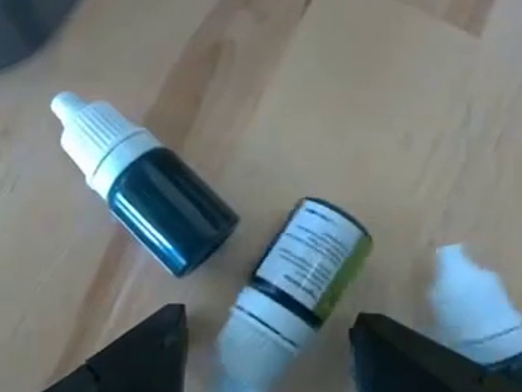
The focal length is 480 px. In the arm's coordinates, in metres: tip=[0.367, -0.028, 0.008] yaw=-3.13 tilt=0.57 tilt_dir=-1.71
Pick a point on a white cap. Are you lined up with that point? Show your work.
White cap: at (106, 143)
Going straight down, the gripper lands at: (270, 328)
Gap right in the image ≈ -0.039 m
Gap up in the image ≈ 0.041 m
Image right, in the arm's axes = (cos(yaw), sin(yaw)) = (cos(-3.13), sin(-3.13)) = (-1.000, -0.012)
Image up, in the arm's axes = (-sin(yaw), cos(yaw)) = (0.012, -1.000)
Move = gap right · image right + gap up · image up = -0.039 · (-1.000, -0.012) + 0.041 · (0.012, -1.000) = (0.039, -0.041) m
Target = tip + move = (0.367, -0.028) + (0.039, -0.041) = (0.406, -0.069) m
Distance to move = √(0.039² + (-0.041)²) = 0.057 m
Lined up (within 0.02 m)? 0.057 ≥ 0.02, so no
